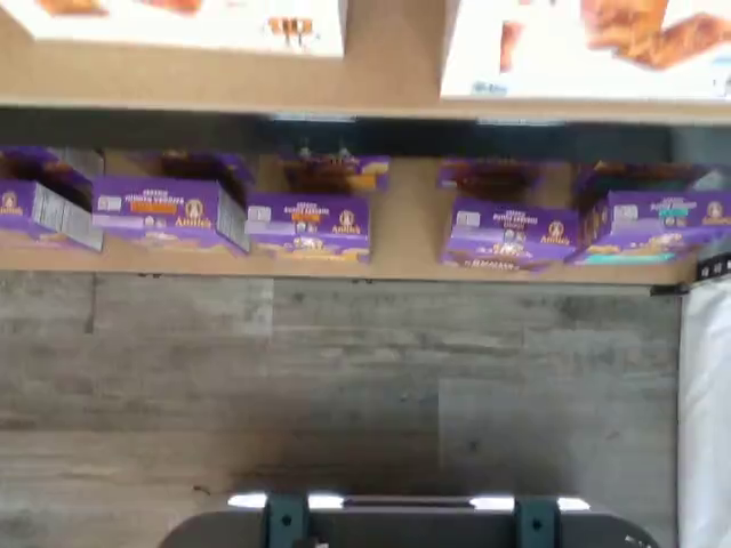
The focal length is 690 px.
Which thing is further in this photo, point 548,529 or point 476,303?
point 476,303

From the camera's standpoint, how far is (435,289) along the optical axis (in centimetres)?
102.3

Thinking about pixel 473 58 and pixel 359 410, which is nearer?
pixel 473 58

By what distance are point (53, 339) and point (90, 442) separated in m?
0.16

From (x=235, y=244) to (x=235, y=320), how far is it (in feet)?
0.61

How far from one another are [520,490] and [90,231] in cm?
69.4

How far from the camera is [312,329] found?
1019 mm

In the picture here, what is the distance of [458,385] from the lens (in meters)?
1.01

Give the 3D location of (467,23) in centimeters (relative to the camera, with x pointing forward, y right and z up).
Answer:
(24.1, 3.2, 9.1)

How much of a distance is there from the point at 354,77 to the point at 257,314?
746mm

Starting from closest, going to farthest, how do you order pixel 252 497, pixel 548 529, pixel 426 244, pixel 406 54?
pixel 406 54
pixel 548 529
pixel 252 497
pixel 426 244

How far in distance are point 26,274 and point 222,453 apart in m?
0.40

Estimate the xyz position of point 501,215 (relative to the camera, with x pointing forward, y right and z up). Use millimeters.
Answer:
(761, 140, 79)

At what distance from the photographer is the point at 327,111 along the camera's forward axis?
309mm

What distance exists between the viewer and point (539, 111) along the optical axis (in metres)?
0.30

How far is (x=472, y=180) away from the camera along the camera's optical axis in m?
0.92

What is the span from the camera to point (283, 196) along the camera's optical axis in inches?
30.05

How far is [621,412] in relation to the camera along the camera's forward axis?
999 mm

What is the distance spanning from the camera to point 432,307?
102.0 centimetres

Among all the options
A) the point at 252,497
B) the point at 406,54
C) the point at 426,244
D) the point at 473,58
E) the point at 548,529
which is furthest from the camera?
the point at 426,244

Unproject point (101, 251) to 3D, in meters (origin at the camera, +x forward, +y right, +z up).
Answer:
(0.960, -0.380, 0.048)

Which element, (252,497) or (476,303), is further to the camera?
(476,303)

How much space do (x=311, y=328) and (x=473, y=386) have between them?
0.832ft
